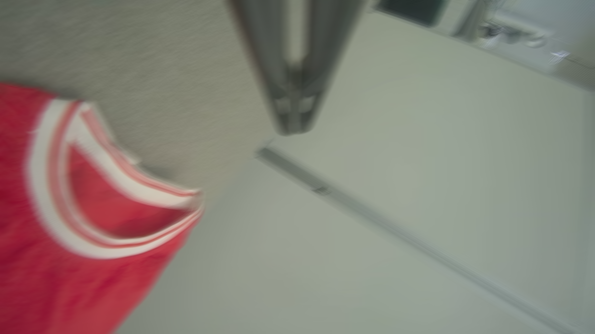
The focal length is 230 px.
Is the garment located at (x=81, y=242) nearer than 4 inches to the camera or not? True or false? False
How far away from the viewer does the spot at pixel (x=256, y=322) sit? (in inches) 24.1 inches
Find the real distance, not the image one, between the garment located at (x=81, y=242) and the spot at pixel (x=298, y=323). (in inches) 23.2 inches
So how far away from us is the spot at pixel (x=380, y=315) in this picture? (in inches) 24.3 inches
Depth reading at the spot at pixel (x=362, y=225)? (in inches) 28.0 inches
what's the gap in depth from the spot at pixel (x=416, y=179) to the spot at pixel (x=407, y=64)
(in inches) 8.3 inches
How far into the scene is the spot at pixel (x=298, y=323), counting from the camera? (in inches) 24.0 inches
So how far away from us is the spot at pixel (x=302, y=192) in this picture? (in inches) 29.6 inches
